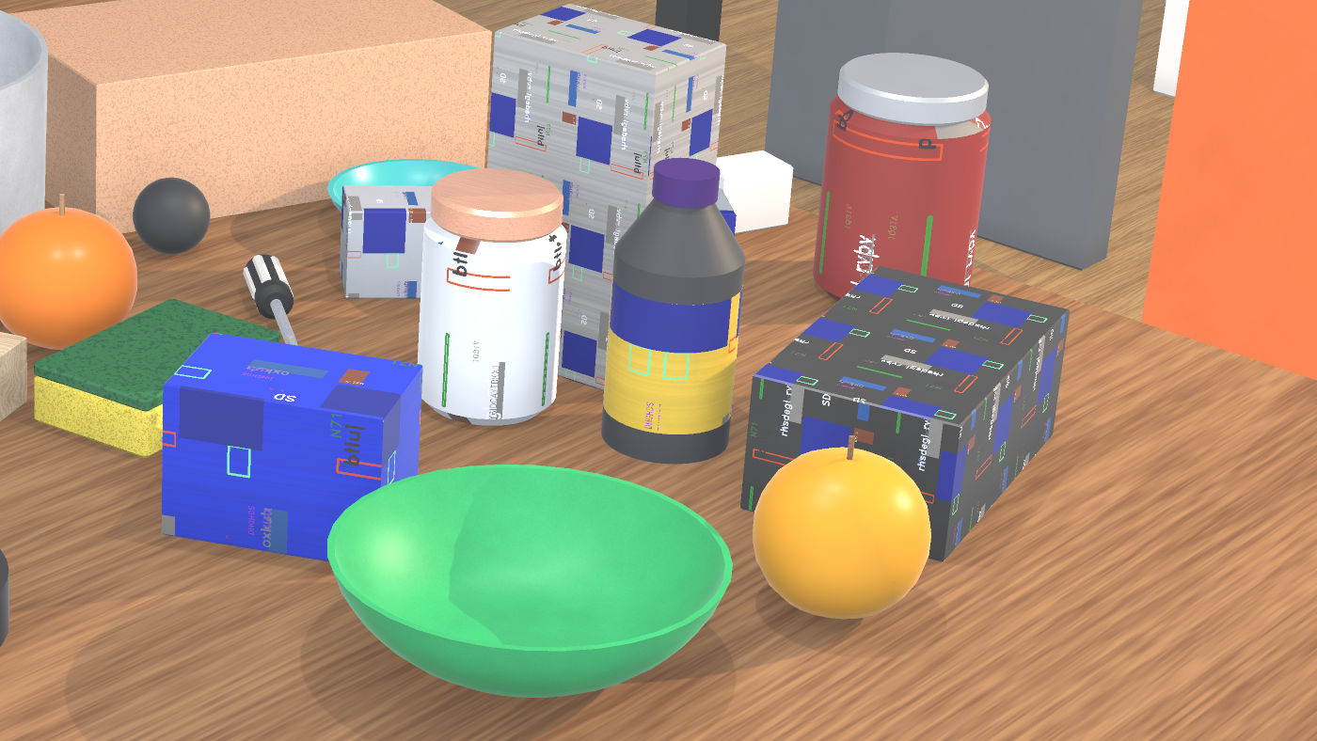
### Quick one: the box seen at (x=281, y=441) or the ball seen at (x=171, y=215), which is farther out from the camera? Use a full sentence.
Of the ball seen at (x=171, y=215) and the box seen at (x=281, y=441), the camera is farther from the ball.

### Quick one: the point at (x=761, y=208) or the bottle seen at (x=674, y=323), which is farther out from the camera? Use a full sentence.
Of the bottle seen at (x=674, y=323) and the point at (x=761, y=208), the camera is farther from the point at (x=761, y=208).

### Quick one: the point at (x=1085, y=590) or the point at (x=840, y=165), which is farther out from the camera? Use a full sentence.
Of the point at (x=840, y=165) and the point at (x=1085, y=590), the camera is farther from the point at (x=840, y=165).

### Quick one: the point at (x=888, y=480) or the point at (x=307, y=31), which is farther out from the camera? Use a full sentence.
Of the point at (x=307, y=31) and the point at (x=888, y=480), the camera is farther from the point at (x=307, y=31).

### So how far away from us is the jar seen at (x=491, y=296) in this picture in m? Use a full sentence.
The estimated depth of the jar seen at (x=491, y=296) from the camera is 1.40 m.

